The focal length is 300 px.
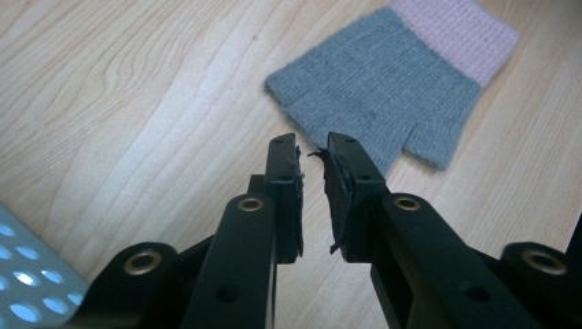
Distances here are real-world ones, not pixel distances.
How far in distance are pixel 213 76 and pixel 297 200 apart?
0.128 metres

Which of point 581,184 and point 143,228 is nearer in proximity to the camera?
point 143,228

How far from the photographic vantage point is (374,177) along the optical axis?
0.269 feet

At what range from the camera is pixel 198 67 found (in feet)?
0.602

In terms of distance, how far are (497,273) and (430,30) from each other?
0.659 feet

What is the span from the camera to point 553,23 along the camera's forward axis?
0.756ft

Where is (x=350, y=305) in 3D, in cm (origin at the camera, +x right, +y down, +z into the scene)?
(3.1, 7.3, 15.5)

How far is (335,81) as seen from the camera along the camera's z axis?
0.186 metres

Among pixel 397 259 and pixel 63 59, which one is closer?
pixel 397 259

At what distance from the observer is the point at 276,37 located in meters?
0.197

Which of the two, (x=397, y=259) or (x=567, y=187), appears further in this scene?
(x=567, y=187)

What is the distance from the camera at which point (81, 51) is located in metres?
0.178

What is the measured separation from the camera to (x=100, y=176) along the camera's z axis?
0.521 ft

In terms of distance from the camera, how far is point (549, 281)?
0.056 metres

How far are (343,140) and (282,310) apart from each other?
9.5 centimetres

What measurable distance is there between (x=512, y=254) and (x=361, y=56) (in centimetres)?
15.9

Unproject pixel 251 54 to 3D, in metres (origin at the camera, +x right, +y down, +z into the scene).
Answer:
(-0.025, -0.071, 0.191)

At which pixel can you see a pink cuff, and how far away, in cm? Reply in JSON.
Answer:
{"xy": [461, 34], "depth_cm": 21.6}
